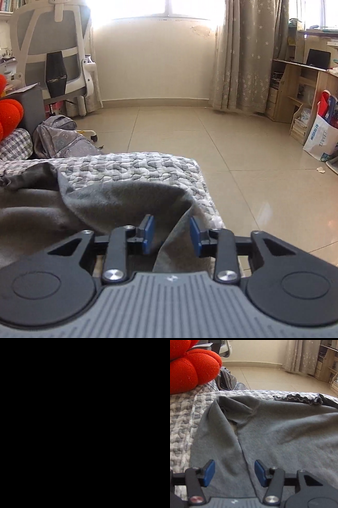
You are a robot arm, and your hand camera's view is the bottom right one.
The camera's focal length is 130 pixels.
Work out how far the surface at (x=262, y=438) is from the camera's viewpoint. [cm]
about 25.7 centimetres
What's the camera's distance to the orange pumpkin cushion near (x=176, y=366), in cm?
about 34.1 centimetres
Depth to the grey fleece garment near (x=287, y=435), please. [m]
about 0.273 metres
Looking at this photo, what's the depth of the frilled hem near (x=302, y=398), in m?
about 0.351 metres
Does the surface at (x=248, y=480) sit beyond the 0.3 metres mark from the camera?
no
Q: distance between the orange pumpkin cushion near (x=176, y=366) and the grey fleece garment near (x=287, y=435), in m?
about 0.401 metres
